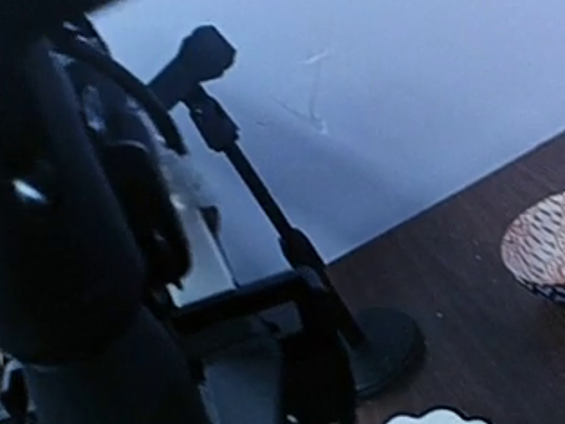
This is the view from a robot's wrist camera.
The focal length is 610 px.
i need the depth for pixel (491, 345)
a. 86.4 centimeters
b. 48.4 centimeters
b.
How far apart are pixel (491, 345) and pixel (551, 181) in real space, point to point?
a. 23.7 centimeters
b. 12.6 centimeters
a.
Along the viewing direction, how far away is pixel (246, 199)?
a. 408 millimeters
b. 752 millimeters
b.
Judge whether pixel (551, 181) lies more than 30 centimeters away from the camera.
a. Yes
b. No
a.
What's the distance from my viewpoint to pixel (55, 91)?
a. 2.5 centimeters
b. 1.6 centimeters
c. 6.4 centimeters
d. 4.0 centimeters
c.
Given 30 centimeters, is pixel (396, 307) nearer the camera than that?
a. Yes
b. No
b.
